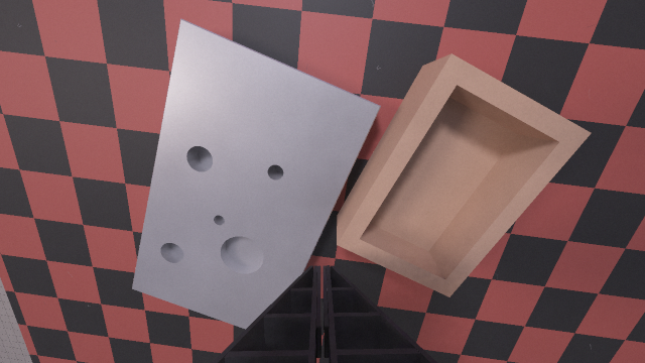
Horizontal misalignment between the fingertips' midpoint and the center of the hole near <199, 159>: 0.077 metres
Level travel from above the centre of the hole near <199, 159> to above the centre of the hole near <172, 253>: 0.061 metres
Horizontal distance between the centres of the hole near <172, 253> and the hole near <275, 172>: 0.080 metres
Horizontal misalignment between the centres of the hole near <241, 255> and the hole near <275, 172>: 0.054 metres
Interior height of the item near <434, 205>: 0.024 metres
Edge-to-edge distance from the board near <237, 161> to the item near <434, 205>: 0.007 metres
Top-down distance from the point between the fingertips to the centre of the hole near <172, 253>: 0.088 metres
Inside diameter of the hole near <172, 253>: 0.014 metres
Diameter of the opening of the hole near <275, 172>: 0.008 metres
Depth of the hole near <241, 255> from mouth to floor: 0.006 metres
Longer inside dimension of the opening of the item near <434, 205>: 0.075 metres
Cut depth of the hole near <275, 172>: 0.014 metres
